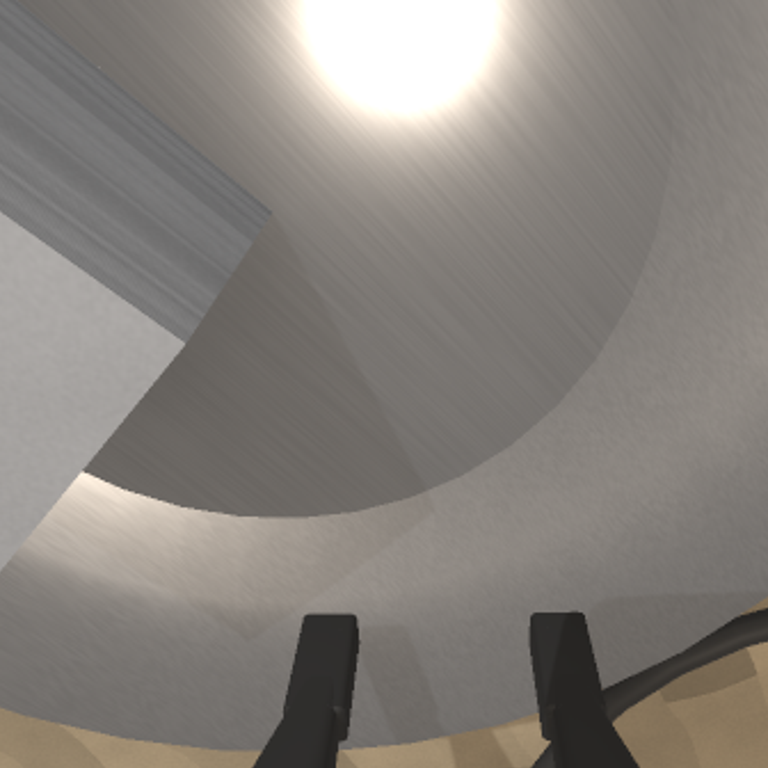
How far ahead of the fingertips is the plate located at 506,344, measured along the gripper's pointing direction? Answer: It's 2.3 cm.
Would point 492,188 remain out ahead of the end effector after it moves 1 cm forward? Answer: yes
How far left/right must the TCP travel to sit in line with the plate? Answer: 1.0 cm right, approximately.
I need to point straight at point 492,188. How much left/right, how much up/down? Answer: 0.7 cm right and 6.9 cm up should do it.
